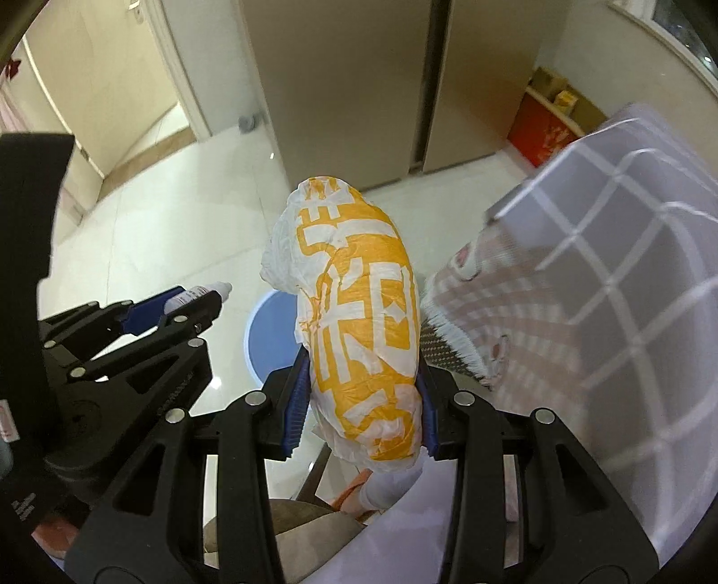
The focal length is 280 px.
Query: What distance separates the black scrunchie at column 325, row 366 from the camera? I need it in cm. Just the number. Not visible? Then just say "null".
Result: null
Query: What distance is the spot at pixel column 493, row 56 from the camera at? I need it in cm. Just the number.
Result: 54.9
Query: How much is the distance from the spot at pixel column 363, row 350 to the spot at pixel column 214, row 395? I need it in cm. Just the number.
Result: 77.9
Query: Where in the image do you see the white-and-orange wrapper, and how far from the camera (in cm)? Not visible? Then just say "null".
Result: column 359, row 324, 9.0 cm
